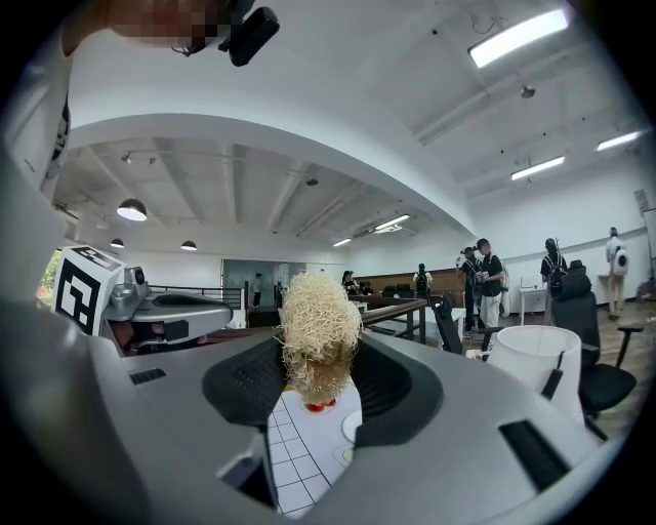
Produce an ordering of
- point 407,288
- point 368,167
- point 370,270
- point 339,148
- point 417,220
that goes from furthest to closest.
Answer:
point 370,270
point 417,220
point 407,288
point 368,167
point 339,148

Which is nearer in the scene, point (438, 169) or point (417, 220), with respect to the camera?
point (438, 169)

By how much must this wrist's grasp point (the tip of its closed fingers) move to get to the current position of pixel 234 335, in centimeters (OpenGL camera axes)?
(-40.5, -29.4, -48.8)

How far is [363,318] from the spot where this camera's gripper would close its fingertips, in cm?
93.6

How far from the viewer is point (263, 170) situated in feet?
10.267

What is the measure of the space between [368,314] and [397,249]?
5.218m

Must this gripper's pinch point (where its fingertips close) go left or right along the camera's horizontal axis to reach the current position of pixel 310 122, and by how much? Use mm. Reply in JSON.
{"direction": "left", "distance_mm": 111}

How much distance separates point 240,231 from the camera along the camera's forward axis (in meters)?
5.836

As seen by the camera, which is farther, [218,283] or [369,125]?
[218,283]

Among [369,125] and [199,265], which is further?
[199,265]

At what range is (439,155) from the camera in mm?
2268

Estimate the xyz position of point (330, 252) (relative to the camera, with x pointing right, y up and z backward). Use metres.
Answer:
(0.216, 0.283, -7.423)

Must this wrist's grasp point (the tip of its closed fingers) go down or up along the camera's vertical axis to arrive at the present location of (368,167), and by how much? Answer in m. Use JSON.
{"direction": "up", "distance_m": 0.819}

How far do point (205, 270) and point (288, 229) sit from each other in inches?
149.08

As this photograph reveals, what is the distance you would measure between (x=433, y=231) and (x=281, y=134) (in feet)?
17.009

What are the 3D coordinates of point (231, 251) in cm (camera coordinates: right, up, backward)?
(-378.6, 27.4, -562.1)

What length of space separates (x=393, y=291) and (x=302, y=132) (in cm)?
413.8

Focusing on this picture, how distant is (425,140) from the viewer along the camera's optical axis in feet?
6.235

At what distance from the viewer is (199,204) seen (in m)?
4.011

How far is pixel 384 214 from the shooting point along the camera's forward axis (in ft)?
15.512

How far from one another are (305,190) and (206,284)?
17.124ft

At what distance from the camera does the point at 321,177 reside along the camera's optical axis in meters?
3.319

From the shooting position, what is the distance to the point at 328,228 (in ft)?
20.161

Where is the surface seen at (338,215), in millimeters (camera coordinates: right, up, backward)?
(424, 1428, -5047)

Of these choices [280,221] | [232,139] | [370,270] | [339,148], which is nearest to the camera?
[232,139]

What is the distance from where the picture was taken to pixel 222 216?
5.046 metres

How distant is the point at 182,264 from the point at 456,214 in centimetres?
836.6
